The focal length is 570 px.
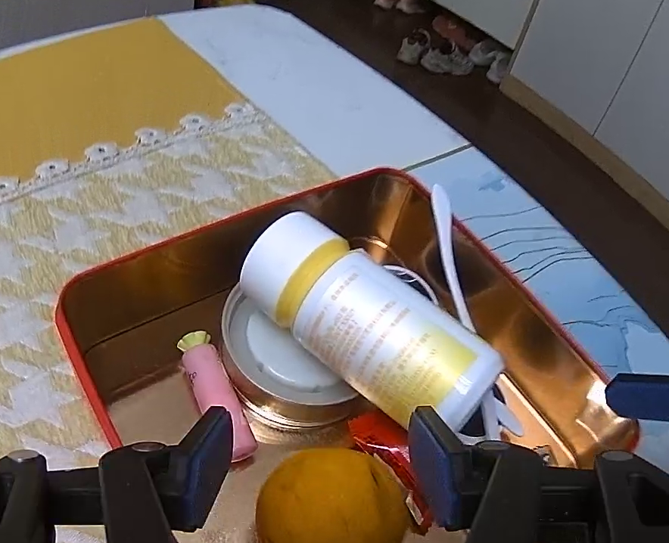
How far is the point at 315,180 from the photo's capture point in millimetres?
362

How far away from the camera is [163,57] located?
42.7 cm

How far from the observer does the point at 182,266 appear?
24.2 centimetres

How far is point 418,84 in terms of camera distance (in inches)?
76.84

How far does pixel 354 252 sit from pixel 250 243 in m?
0.059

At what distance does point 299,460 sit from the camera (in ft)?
0.623

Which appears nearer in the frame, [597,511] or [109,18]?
[597,511]

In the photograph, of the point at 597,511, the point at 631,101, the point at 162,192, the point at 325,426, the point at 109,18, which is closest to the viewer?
the point at 597,511

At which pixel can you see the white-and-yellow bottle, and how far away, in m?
[372,324], 0.205 m

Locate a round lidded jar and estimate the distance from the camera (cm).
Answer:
[262, 358], 23.9 cm

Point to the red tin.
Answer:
(76, 339)

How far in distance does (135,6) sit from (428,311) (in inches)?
47.66

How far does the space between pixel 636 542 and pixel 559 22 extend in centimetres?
202.3

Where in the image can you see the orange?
[327, 513]

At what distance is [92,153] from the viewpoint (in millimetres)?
338

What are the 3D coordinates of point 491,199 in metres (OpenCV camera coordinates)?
(0.112, -0.052, 0.393)

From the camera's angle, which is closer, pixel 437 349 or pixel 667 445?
pixel 437 349

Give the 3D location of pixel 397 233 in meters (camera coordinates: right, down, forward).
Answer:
(0.034, -0.021, 0.308)

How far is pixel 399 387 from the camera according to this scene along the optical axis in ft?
0.656

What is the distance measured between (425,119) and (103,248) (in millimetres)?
272

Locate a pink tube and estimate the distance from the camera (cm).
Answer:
(213,391), 22.9 cm

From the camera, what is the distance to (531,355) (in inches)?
10.24
